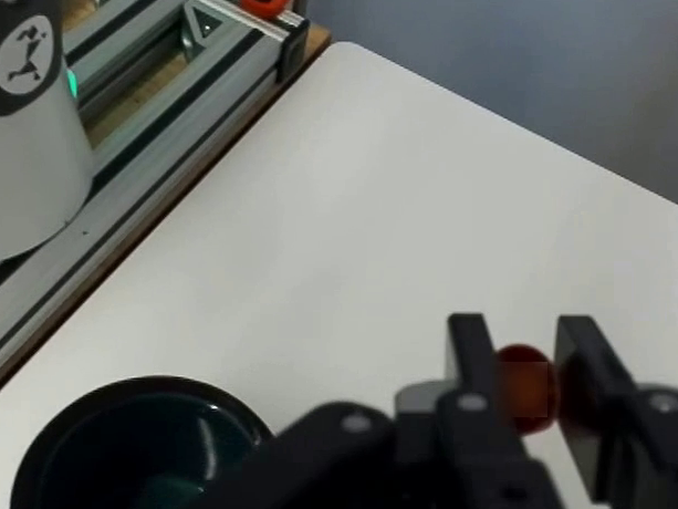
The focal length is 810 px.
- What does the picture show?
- A dark gripper holds a reddish object above a white table, with a dark round container at the lower left and part of a robot base and a metal frame at the upper left.
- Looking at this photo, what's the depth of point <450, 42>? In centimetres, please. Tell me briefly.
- The depth is 90.6 cm.
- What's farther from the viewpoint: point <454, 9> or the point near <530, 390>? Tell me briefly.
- It's point <454, 9>.
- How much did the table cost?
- Can't tell from the photo.
